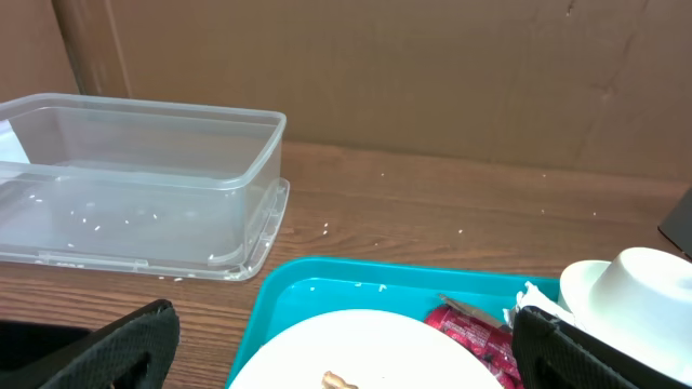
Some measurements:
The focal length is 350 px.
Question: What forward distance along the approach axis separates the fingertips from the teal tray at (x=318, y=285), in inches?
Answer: 7.4 in

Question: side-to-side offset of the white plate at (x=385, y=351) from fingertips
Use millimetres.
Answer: 29 mm right

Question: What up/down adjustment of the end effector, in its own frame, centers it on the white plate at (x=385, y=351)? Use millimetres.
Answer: 146 mm down

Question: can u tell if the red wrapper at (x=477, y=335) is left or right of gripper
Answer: right

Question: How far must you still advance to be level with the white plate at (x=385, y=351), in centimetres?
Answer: 11.1 cm

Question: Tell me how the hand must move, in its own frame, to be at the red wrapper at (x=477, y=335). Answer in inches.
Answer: 4.1 in right, 5.9 in down and 5.1 in forward

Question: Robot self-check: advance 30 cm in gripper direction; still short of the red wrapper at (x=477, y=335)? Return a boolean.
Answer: false

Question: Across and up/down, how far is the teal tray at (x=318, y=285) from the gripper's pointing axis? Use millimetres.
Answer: 26 mm left and 148 mm down

